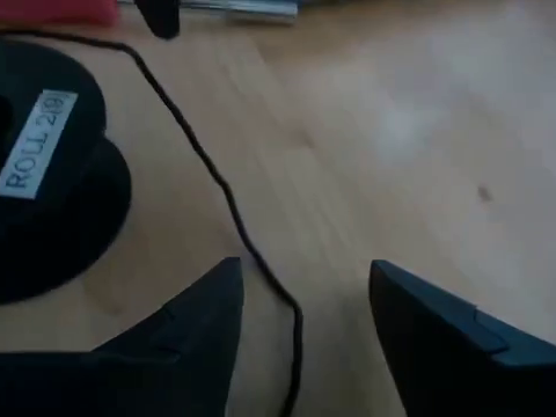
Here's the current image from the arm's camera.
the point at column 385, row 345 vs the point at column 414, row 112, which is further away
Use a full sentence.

Of the point at column 385, row 345 and the point at column 414, row 112, the one sitting further away is the point at column 414, row 112.

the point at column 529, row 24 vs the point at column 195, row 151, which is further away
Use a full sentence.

Of the point at column 529, row 24 and the point at column 195, row 151, the one sitting further away is the point at column 529, row 24.

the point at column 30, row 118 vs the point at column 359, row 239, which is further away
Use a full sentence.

Of the point at column 30, row 118 and the point at column 359, row 239, the one sitting further away is the point at column 359, row 239.

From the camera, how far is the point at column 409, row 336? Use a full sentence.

The estimated depth of the point at column 409, row 336 from the camera is 0.080 metres.

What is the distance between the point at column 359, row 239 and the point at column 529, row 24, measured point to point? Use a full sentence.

The vector from the point at column 359, row 239 to the point at column 529, row 24 has a length of 0.184 metres.

